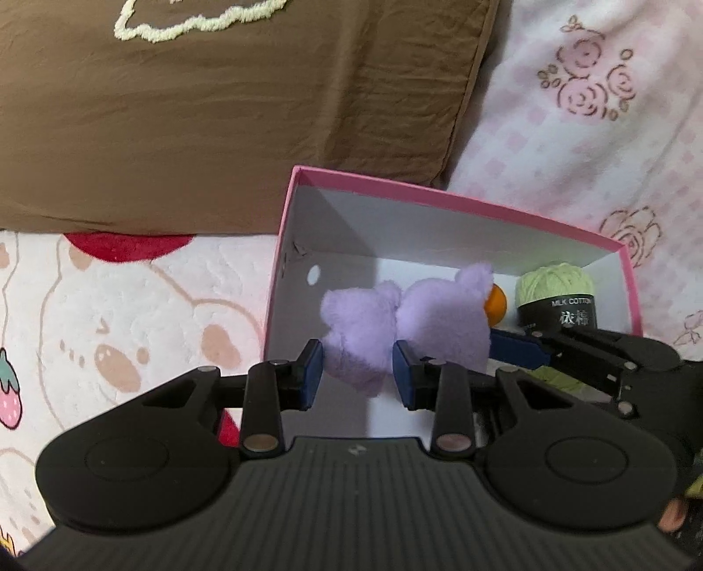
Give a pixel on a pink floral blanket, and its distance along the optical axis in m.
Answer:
[593,131], 0.172 m

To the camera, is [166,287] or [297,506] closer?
[297,506]

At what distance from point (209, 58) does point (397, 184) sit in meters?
0.139

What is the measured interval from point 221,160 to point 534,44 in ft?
0.766

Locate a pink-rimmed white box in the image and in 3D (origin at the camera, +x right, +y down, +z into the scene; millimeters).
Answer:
[439, 196], at (49, -43, 184)

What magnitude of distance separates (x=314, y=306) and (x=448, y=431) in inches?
7.85

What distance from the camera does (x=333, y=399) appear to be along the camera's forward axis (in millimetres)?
232

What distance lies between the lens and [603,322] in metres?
0.235

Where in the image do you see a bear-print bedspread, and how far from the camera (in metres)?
(109, 329), 0.212 metres

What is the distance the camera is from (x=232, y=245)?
255 mm

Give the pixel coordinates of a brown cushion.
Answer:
(220, 110)

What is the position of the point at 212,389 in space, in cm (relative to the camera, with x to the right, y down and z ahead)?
(-4.0, 3.3, 8.2)

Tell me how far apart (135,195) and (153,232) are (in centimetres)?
4.0

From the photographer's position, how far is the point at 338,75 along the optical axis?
16.0 cm

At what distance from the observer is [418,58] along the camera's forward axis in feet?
0.532

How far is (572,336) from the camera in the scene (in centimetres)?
15.9

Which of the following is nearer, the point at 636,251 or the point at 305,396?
the point at 305,396

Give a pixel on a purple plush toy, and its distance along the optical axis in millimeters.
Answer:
(395, 319), 167 millimeters

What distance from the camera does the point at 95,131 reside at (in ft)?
0.544

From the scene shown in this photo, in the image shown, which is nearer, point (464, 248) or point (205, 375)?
point (205, 375)

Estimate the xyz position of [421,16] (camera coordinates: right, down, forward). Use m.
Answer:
(0.038, -0.146, 0.144)

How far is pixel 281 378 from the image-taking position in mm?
104
